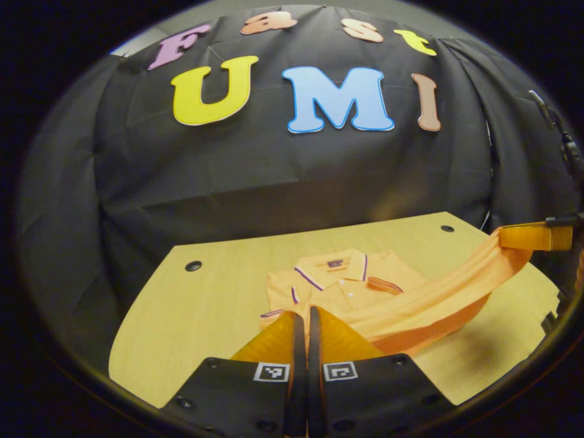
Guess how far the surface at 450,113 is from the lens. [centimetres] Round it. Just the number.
45
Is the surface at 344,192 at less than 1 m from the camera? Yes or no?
Yes.
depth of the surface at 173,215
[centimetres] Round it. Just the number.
61
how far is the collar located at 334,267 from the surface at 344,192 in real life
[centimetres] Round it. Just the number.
30
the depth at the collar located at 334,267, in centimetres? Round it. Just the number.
43
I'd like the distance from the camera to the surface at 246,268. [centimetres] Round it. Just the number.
46
